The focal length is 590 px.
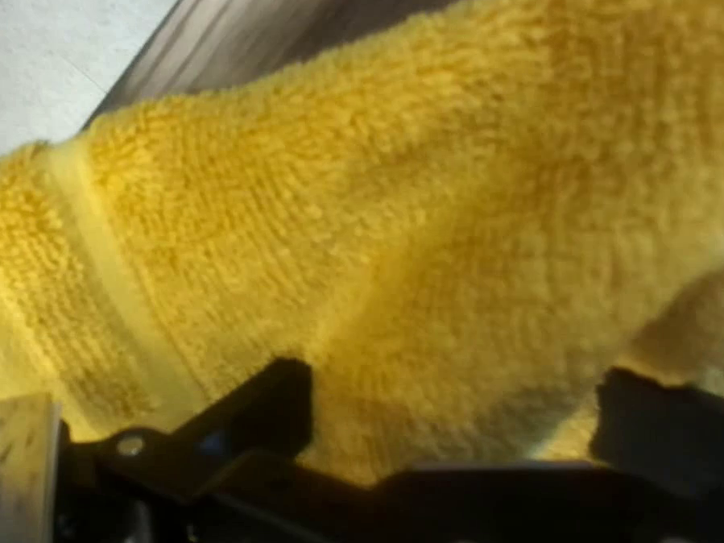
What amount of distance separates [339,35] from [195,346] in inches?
2.95

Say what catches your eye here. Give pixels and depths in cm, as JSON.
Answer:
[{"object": "pale floor", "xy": [21, 42], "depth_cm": 76.1}]

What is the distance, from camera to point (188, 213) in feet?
0.411

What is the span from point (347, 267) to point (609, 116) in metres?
0.058

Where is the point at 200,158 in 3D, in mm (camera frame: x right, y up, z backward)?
(-34, 24, -123)

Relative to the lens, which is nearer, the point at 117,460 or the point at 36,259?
the point at 117,460

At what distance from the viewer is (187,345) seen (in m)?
0.133

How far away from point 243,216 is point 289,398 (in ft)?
0.129

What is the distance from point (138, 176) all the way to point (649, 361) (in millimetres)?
115

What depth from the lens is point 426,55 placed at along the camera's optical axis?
0.112m

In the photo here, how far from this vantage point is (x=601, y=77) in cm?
11.0

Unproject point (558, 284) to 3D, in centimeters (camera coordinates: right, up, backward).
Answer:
(3.6, -0.2, -10.9)

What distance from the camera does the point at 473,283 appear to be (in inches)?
4.56

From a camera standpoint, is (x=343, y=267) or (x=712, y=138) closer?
(x=712, y=138)

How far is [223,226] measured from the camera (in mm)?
124

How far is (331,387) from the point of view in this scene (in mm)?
128

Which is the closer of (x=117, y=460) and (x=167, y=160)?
(x=117, y=460)

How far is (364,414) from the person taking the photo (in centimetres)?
12.6
